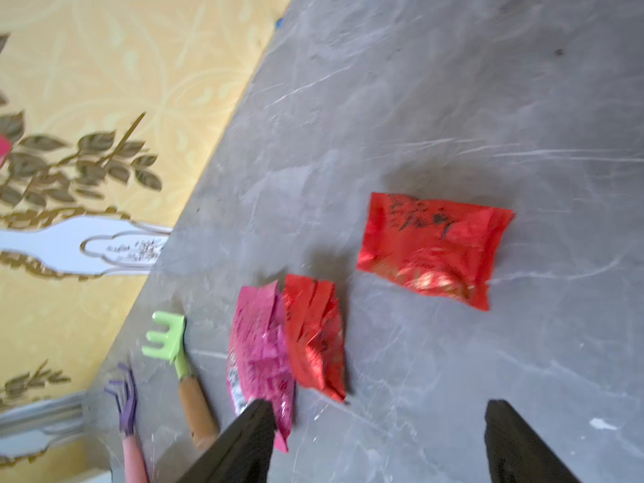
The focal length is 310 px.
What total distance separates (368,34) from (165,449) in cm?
56.8

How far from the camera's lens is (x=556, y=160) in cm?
15.2

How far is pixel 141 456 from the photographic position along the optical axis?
0.541 meters

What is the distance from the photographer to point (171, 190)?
1.708ft

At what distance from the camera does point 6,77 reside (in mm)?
359

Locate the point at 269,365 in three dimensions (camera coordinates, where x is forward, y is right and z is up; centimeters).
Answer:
(28.4, -4.3, -10.2)

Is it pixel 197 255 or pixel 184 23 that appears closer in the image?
pixel 184 23

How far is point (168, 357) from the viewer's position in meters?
0.484

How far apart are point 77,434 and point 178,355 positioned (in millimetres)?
576

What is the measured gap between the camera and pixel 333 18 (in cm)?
29.7

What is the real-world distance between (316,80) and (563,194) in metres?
0.243

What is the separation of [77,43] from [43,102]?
0.247 ft

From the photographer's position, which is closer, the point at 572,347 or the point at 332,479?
the point at 572,347

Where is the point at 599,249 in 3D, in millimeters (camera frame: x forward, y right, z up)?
(136, 141, -4)

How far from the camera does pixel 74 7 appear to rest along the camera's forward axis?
0.334 meters

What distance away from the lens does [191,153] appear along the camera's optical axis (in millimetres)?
486

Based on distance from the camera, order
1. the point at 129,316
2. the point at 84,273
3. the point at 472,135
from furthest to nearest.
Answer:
the point at 129,316
the point at 84,273
the point at 472,135

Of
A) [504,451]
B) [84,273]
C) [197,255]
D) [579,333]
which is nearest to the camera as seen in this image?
[504,451]

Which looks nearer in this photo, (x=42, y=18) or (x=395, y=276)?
(x=395, y=276)

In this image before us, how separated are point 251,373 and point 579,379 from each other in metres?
0.239

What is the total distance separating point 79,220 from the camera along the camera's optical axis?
1.664 ft

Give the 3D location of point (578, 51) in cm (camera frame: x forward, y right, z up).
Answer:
(14.8, 14.1, 9.8)

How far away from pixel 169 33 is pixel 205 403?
398mm
